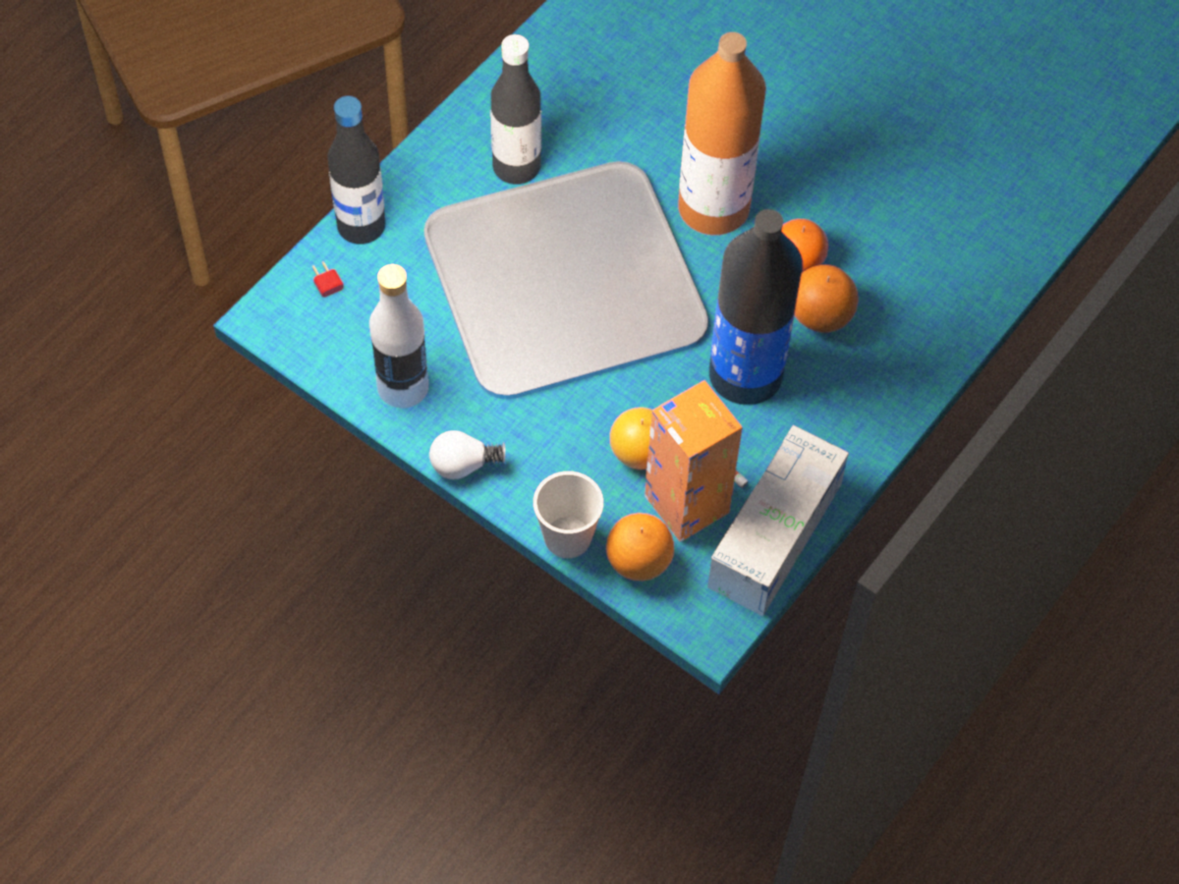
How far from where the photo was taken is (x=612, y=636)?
11.609 ft

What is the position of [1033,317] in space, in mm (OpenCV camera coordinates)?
(745, -209, 3843)

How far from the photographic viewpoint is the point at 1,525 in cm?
361.1

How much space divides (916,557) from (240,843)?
154.2 centimetres

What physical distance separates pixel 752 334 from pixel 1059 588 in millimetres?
1164

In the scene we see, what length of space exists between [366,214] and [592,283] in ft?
0.924

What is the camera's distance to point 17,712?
136.09 inches

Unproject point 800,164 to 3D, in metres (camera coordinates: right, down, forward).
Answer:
(0.262, -0.345, 2.842)

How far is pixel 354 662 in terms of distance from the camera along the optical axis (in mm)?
3508

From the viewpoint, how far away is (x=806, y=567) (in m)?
2.568

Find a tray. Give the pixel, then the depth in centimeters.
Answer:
(564,280), 274.7 centimeters

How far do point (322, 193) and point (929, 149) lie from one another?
139.9cm

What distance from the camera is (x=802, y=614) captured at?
3.564 metres

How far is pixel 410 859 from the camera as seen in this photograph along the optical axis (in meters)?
3.355

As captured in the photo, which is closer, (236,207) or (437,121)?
(437,121)

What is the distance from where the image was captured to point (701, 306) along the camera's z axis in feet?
8.932

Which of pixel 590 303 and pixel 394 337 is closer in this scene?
pixel 394 337

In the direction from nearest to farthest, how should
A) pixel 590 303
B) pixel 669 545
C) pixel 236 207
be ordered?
pixel 669 545 → pixel 590 303 → pixel 236 207
